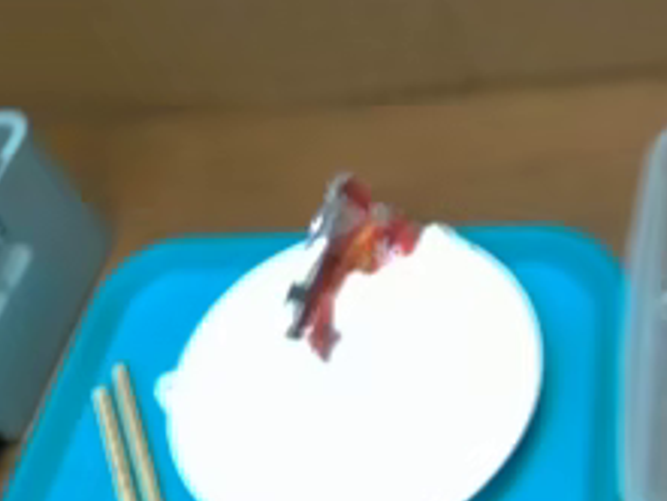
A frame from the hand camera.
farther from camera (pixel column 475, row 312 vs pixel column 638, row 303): pixel column 475, row 312
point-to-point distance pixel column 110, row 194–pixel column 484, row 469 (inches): 13.9
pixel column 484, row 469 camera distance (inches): 17.1
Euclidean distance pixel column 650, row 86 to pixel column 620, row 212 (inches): 3.6
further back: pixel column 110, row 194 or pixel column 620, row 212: pixel column 110, row 194
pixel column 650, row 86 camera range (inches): 22.6
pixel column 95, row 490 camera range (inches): 19.8
